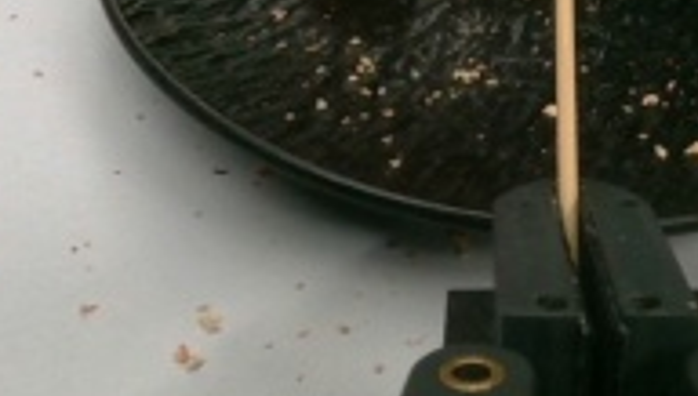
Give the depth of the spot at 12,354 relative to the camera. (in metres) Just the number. 0.150
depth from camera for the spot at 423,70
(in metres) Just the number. 0.185
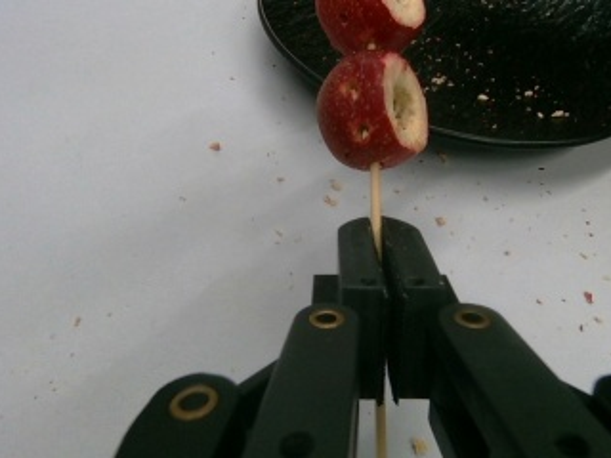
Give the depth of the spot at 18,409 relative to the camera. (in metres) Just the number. 0.117
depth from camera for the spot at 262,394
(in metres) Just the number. 0.067
